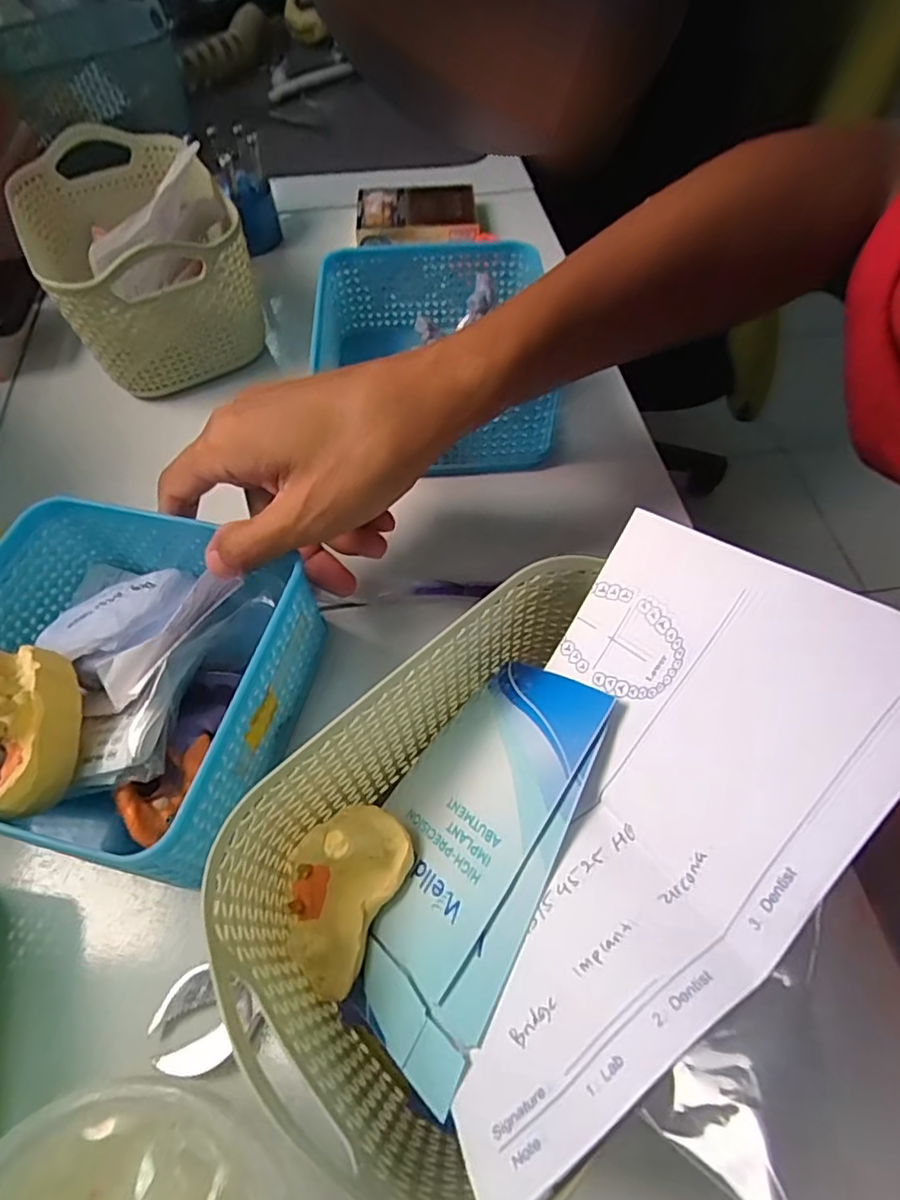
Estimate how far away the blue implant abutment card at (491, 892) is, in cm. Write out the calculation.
Opposite edges: (602, 691), (432, 1118)
Real size ≈ 15.0 cm
Size in pixels = √((602 − 432)² + (1118 − 691)²) = 460 px
Focal length ≈ 610 px
Distance = focal length × real size / size in pixels = 610 × 15.0 / 460 = 19.9 cm
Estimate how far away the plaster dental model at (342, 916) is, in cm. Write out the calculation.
Opposite edges: (396, 818), (311, 989)
Real size ≈ 6.0 cm
Size in pixels = √((396 − 311)² + (989 − 818)²) = 191 px
Distance = focal length × real size / size in pixels = 610 × 6.0 / 191 = 19.2 cm
